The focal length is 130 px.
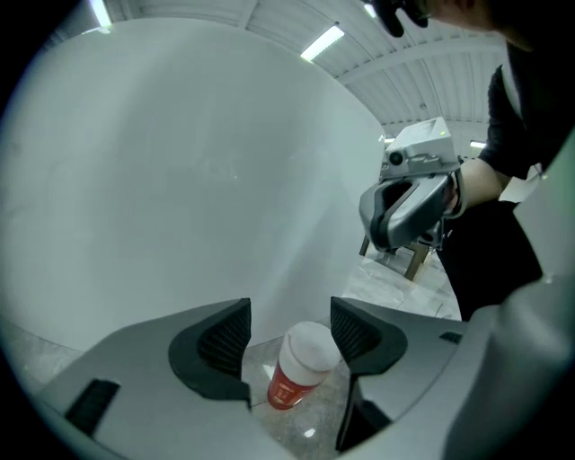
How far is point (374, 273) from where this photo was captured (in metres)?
0.737

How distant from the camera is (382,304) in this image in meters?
0.493

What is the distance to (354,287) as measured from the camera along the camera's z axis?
59.0 cm

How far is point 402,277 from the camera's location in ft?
2.423

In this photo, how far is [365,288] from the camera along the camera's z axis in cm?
59.0

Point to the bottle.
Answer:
(300, 367)

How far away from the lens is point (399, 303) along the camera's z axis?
0.500m

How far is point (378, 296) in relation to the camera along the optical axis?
544mm
